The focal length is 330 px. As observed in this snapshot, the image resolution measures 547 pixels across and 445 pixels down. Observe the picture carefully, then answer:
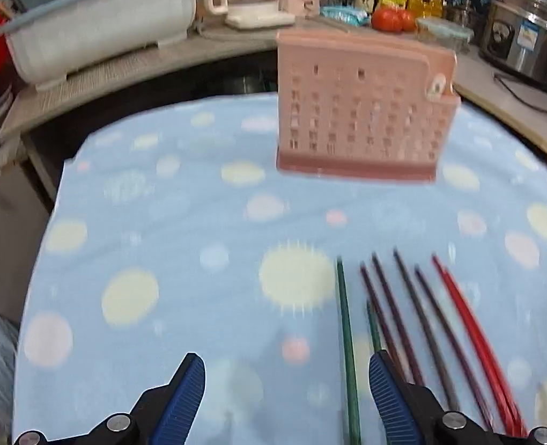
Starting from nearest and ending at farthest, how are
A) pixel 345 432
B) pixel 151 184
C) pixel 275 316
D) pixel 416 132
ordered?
pixel 345 432
pixel 275 316
pixel 416 132
pixel 151 184

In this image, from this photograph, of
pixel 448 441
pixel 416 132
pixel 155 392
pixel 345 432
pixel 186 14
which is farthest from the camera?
pixel 186 14

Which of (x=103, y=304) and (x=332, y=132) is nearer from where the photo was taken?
(x=103, y=304)

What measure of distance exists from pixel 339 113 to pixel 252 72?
0.533 meters

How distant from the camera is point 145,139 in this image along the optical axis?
1.412 ft

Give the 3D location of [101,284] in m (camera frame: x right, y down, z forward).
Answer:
(-0.151, 0.050, 0.257)

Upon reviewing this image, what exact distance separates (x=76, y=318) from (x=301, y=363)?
0.187 m

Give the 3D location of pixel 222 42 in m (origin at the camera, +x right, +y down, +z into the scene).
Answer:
(-0.102, -0.361, 0.584)

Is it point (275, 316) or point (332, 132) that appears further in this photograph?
point (332, 132)

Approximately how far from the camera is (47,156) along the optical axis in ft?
1.804

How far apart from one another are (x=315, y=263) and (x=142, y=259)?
0.499 feet

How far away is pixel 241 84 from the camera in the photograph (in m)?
0.759

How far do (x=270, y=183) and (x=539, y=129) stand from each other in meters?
0.507

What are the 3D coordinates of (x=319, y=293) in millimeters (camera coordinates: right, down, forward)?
(35, 55, 249)

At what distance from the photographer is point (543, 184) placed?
1.190 ft

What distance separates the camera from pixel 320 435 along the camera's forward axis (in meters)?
0.172

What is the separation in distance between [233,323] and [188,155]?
234mm

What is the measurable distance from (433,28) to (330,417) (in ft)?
2.949

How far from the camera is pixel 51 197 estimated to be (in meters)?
0.585

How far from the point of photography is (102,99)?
21.51 inches

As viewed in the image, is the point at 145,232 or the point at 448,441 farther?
the point at 145,232

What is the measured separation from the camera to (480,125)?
1.564ft

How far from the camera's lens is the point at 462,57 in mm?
695
